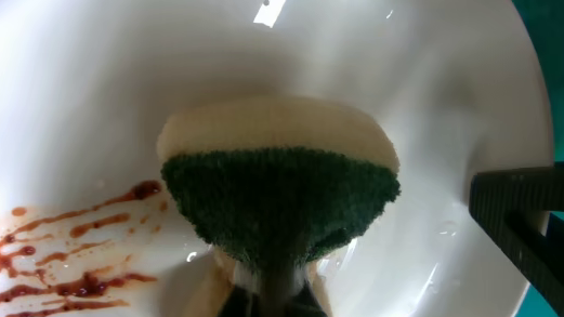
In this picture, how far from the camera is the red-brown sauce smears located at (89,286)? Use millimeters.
The camera is 108mm from the red-brown sauce smears located at (89,286).
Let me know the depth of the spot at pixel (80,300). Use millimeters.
I'd estimate 109mm.
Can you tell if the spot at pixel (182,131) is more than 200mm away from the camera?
no
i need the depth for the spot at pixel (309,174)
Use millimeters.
Roughly 71mm from the viewpoint.
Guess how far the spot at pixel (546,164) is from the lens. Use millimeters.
Close to 99mm.
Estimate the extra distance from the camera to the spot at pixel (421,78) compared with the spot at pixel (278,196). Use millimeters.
Around 26mm deeper.
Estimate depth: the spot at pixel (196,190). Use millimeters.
I'd say 76mm.
